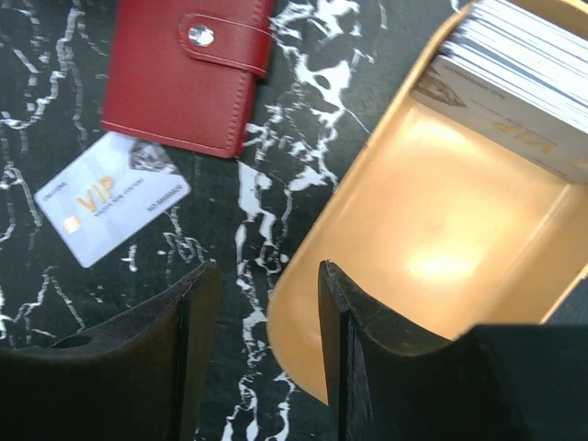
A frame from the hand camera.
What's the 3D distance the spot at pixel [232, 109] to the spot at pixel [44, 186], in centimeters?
13.1 cm
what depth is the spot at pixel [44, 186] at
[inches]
9.2 in
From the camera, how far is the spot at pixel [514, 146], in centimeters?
18.2 cm
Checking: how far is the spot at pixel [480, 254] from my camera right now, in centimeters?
19.9 cm
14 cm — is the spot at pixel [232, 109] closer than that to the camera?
No
